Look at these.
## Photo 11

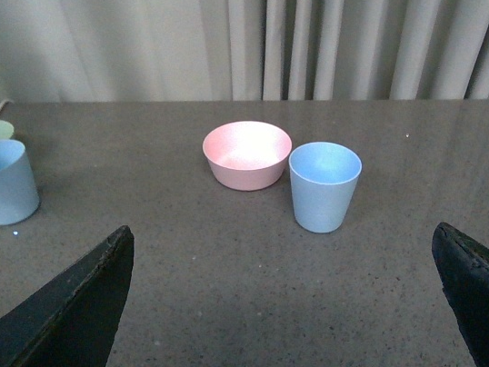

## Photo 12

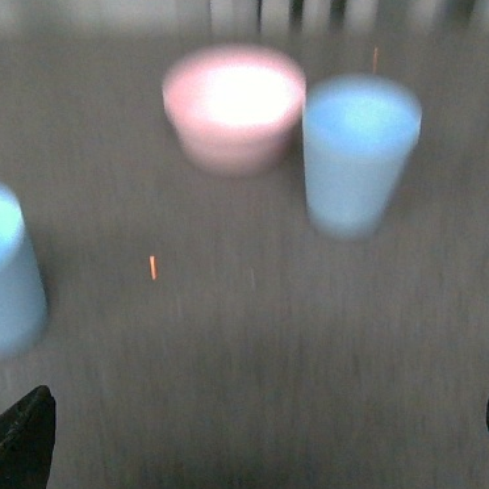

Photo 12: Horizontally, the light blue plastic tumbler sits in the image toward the right.
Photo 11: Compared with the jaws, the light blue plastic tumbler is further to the right in the image.
